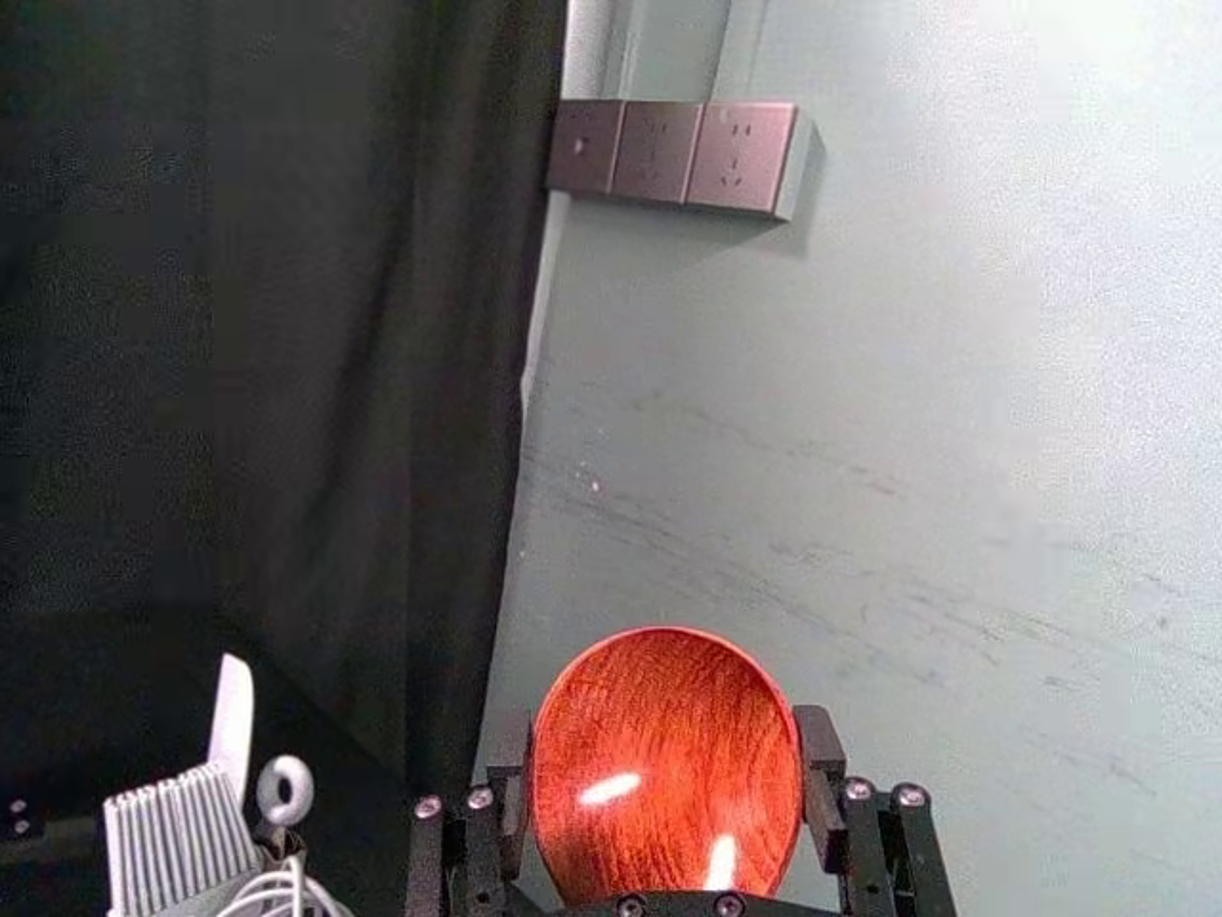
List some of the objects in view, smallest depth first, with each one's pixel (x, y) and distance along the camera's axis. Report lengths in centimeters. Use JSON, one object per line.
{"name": "white knife", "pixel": [233, 711], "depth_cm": 22.5}
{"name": "wall power socket", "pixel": [745, 157], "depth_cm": 63.0}
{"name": "black curtain", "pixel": [268, 268], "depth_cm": 68.4}

